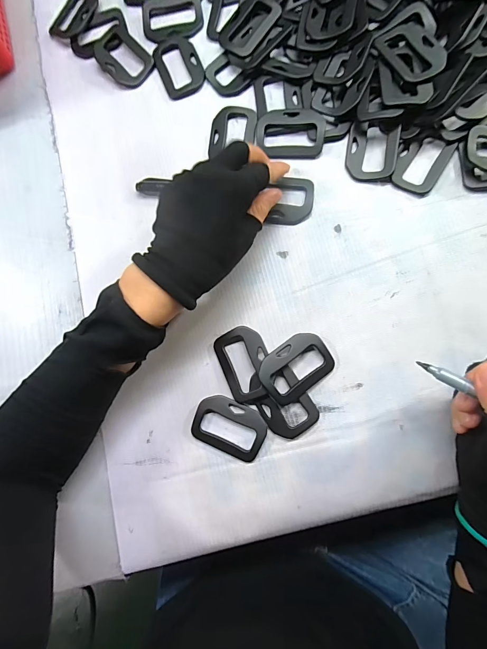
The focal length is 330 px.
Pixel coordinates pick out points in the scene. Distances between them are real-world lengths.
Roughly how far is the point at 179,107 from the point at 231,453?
33.0 centimetres

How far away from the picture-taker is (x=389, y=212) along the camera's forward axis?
0.290 m

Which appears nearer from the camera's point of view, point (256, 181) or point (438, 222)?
point (256, 181)

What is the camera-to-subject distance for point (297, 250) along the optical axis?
0.296 m

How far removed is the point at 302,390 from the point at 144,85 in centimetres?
33.4

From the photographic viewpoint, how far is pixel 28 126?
34.3 cm

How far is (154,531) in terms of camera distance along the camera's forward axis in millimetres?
282

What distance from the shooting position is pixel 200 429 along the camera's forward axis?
28.4 centimetres

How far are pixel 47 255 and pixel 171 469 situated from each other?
0.232 metres

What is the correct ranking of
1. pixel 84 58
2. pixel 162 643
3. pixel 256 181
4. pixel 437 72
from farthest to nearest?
pixel 84 58 > pixel 162 643 > pixel 437 72 > pixel 256 181

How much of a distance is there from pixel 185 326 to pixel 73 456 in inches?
5.37

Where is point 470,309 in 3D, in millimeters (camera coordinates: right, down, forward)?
(184, -12, 272)

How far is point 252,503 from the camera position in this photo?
27.4 centimetres

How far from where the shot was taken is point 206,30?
0.333 metres

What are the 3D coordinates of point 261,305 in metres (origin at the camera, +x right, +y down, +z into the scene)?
(0.016, -0.017, 0.294)

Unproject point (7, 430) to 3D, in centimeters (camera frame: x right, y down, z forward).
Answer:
(-16.5, 7.4, 23.4)

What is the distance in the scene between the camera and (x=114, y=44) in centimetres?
34.0

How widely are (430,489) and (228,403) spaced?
0.565ft

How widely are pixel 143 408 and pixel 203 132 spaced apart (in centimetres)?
26.4

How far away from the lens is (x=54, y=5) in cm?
36.0

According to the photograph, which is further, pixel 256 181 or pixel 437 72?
pixel 437 72

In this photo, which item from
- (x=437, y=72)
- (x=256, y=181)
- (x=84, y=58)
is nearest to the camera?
(x=256, y=181)
